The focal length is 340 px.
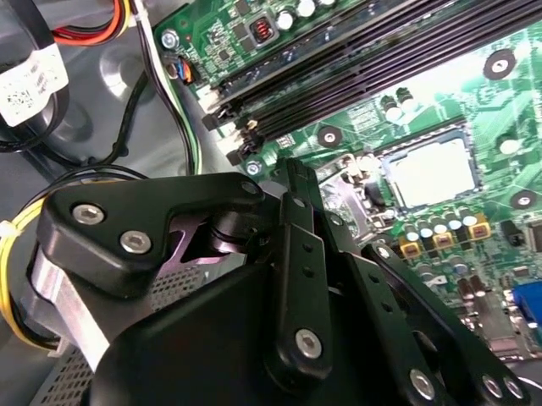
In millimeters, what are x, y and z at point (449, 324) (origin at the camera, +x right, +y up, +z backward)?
(51, -35, -94)

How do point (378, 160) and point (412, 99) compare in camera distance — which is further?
point (378, 160)

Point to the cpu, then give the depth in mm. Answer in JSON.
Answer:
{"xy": [431, 173], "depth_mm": 163}

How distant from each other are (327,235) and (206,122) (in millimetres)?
76

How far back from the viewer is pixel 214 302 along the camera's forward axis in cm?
7.1

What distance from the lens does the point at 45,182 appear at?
0.199 meters

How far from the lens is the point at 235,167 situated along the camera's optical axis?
196 millimetres

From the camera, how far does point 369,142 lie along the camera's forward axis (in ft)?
0.544

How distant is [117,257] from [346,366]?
0.053 meters

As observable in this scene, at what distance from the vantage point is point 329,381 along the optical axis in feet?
0.217

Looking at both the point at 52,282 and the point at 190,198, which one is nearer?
the point at 52,282

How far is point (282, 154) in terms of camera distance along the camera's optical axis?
176 mm

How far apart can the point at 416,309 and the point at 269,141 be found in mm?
103

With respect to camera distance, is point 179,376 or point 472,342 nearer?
point 179,376

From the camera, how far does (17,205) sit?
189 mm

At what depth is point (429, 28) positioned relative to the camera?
130 mm

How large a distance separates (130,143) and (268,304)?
0.515ft

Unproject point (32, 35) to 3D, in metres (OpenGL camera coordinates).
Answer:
(-0.062, 0.043, -0.087)
